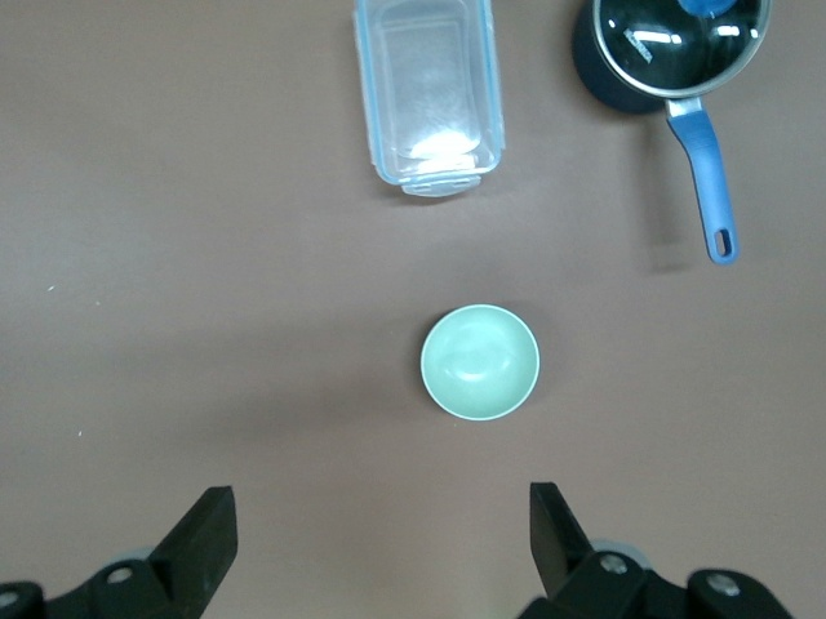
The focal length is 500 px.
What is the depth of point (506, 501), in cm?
64.5
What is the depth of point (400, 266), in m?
0.612
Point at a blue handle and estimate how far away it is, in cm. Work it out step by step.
Location: (692, 128)
Opposite edges: (687, 113), (732, 261)
Apparent span = √((732 − 687)² + (261 − 113)²) = 155 px
Physical span ≈ 16.2 cm
Depth = focal length × physical span ÷ apparent span = 500 × 16.2 ÷ 155 = 52.3 cm
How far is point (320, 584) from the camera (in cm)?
66.3
